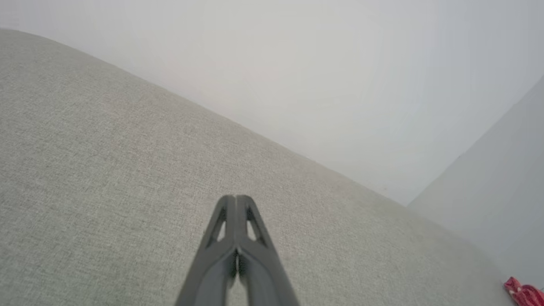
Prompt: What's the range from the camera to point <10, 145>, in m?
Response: Estimated at 0.211 m.

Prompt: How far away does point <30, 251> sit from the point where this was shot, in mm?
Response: Roughly 162 mm.

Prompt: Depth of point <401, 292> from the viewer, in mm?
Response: Close to 330 mm.

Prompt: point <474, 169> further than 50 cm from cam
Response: Yes.

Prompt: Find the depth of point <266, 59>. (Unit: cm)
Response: About 60.7 cm from the camera.

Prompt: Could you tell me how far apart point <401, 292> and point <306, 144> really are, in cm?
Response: Roughly 43.9 cm.

